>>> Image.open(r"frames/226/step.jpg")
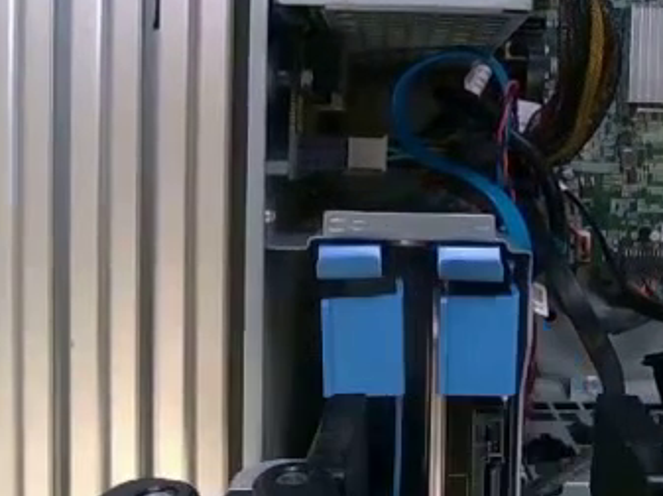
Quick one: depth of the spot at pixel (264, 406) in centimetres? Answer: 20.3 centimetres
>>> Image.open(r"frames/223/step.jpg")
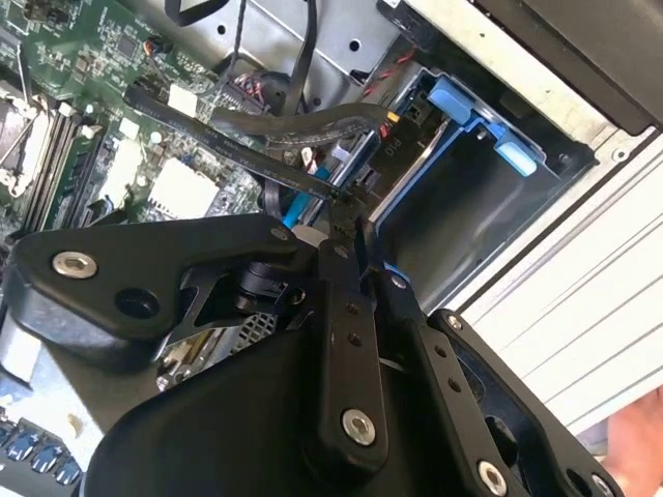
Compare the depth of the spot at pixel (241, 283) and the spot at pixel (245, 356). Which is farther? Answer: the spot at pixel (241, 283)
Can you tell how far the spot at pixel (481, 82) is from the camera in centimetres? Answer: 14.6 centimetres
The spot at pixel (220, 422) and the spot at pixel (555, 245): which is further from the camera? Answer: the spot at pixel (555, 245)
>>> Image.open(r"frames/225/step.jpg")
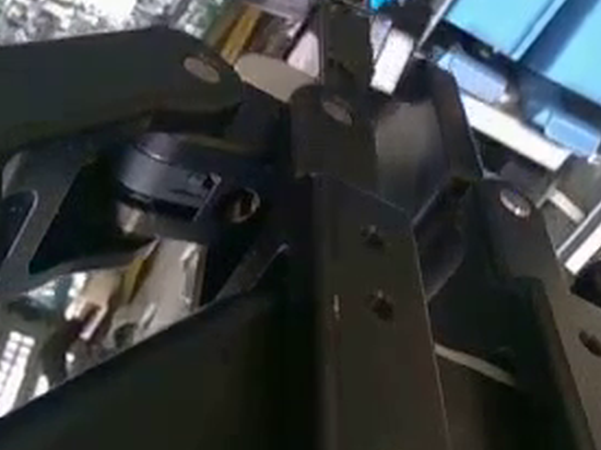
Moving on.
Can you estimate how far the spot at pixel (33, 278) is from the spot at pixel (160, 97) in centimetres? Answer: 2.5 centimetres
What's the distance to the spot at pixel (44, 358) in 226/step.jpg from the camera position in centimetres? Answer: 37.8 centimetres
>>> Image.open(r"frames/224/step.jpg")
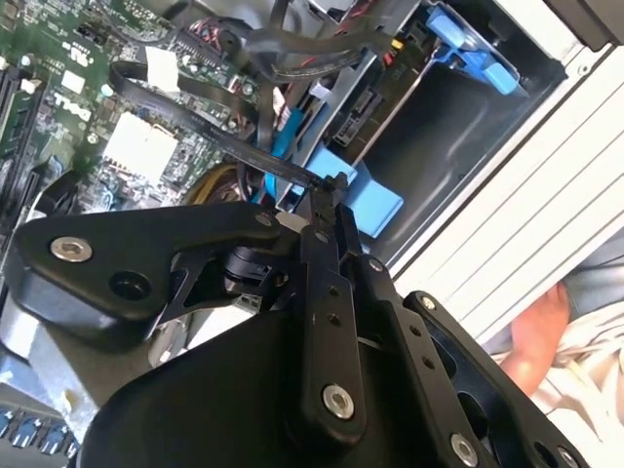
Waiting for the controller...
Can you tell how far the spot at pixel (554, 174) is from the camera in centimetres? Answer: 36.9 centimetres
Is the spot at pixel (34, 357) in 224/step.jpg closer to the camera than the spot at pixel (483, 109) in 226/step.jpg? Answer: yes
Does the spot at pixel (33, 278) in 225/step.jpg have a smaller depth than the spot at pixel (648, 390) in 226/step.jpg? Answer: yes
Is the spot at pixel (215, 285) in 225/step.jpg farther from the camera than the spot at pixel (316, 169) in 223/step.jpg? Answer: no
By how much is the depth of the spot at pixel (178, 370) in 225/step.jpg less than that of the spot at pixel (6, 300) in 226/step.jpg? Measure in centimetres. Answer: 29.7 centimetres
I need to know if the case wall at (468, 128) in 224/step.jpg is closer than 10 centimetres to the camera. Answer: no
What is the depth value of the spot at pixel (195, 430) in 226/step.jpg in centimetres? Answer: 37.8 centimetres
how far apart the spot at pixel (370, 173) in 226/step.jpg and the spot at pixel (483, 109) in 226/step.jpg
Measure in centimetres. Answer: 4.4 centimetres
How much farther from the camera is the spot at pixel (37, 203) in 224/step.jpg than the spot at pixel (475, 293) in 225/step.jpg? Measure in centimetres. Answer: 14.3 centimetres
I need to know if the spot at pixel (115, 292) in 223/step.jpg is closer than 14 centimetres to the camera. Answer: yes
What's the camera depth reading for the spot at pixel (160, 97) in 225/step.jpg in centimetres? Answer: 10.1 centimetres
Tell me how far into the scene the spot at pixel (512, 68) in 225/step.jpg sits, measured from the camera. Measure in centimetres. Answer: 22.3 centimetres
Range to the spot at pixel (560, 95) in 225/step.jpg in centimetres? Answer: 21.9 centimetres
